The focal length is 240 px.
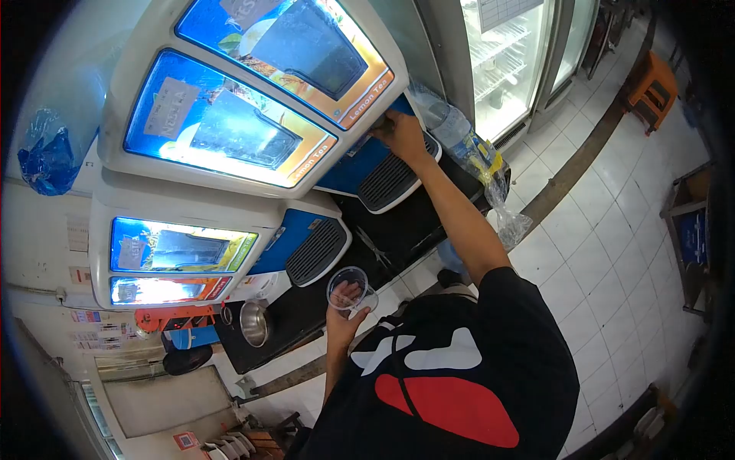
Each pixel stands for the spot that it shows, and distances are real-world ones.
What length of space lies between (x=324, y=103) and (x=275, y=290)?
2.597 ft

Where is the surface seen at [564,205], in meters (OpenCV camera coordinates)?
(1.249, -0.136, 1.068)

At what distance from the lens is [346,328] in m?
0.436

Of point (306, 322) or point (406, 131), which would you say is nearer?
point (406, 131)

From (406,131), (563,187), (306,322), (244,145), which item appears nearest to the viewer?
(244,145)

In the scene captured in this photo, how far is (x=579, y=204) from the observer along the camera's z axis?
1.020 m

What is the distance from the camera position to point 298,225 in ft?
2.196

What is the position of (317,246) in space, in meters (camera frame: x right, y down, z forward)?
(-0.140, 0.058, 0.711)

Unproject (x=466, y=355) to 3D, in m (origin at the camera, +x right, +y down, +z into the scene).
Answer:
(0.138, 0.171, 0.261)

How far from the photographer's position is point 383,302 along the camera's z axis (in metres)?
1.433

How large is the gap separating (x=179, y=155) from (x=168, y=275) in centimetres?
22.6

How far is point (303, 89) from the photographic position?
218 millimetres

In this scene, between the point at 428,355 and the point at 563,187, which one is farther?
the point at 563,187

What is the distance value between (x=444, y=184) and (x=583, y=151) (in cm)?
155.4

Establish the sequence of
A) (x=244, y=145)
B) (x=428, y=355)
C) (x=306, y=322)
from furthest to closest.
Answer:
(x=306, y=322)
(x=428, y=355)
(x=244, y=145)

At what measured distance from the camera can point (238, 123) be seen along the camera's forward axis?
203 mm

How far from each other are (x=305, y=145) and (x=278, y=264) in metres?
0.557

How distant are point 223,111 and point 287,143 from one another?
101 millimetres

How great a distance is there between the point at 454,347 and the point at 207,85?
43.7 centimetres

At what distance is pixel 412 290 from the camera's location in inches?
55.50

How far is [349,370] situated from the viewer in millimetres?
369

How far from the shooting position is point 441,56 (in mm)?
391

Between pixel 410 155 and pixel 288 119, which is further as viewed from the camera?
pixel 410 155
